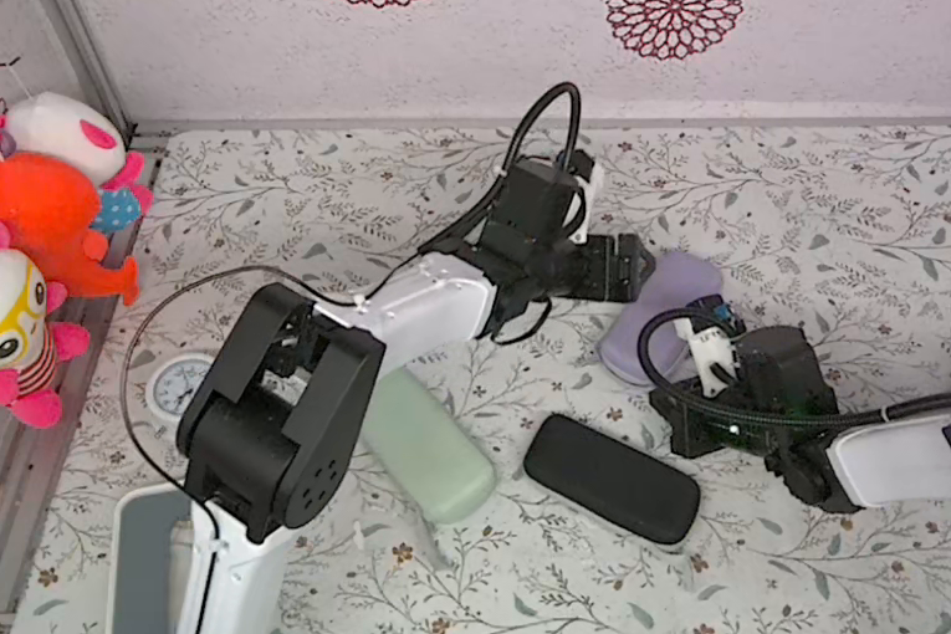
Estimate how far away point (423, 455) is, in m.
0.919
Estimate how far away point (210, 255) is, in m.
1.110
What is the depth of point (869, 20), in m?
1.167
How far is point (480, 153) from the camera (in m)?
1.216
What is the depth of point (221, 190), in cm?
117.6
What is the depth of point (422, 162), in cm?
120.6
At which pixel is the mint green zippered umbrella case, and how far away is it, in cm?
(443, 466), 91.0 cm
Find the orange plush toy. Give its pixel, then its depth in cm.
(21, 200), 91.6 cm
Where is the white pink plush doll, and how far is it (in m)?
(49, 124), 0.961 m
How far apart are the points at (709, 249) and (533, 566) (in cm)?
44.4
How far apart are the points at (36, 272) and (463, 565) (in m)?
0.486
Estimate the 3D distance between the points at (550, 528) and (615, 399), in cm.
16.0
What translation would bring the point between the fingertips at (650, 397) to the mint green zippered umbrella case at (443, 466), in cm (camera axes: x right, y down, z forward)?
-21.3, 5.6, -6.2
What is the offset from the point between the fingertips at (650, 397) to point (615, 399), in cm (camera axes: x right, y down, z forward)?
-3.5, 0.6, 1.6
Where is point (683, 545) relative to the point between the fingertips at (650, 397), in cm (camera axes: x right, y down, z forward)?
1.5, 11.8, -10.5
